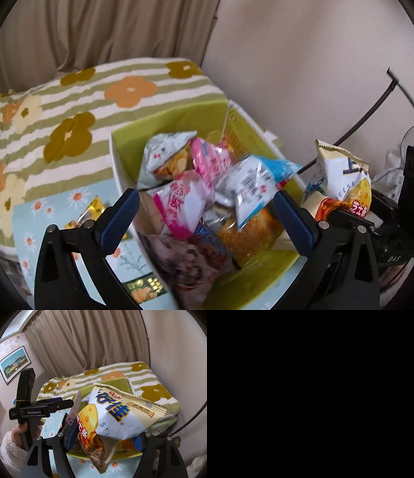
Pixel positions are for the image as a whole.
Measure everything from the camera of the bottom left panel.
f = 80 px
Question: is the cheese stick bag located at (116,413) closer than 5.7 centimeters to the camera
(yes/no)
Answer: no

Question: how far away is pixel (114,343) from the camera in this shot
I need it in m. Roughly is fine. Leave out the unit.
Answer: 1.03

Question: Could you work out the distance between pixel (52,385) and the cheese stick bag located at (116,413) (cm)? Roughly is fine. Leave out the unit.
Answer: 150

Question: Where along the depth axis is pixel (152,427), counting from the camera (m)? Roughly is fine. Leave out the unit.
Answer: 0.43

